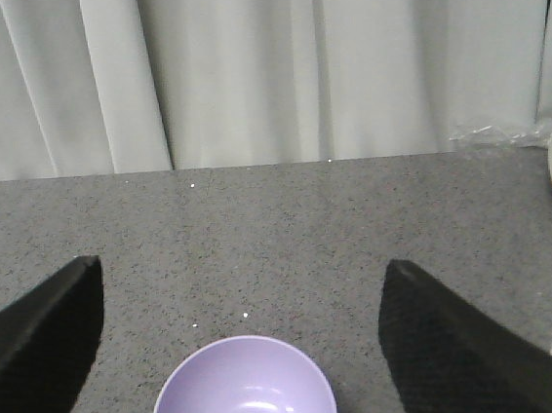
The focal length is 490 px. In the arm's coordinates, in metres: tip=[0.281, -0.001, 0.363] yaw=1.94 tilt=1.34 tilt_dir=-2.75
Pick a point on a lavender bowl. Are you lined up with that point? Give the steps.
Lavender bowl: at (243, 378)
Where the gripper would land if lowered vertically: below the picture
Error right in the picture ≈ -0.016 m
Error up in the picture ≈ 0.160 m
Picture right, in the arm's axes = (cos(yaw), sin(yaw)) = (cos(1.94), sin(1.94)) = (-0.361, 0.933)
Picture up, in the arm's axes = (-sin(yaw), cos(yaw)) = (-0.933, -0.361)
Move = error right * picture right + error up * picture up = -0.016 * (-0.361, 0.933) + 0.160 * (-0.933, -0.361) = (-0.144, -0.073) m
Target = tip + move = (0.281, -0.001) + (-0.144, -0.073) = (0.137, -0.074) m
Length of the move = sqrt((-0.144)^2 + (-0.073)^2) = 0.161 m
Lined up (within 0.02 m)? 0.161 >= 0.02, so no
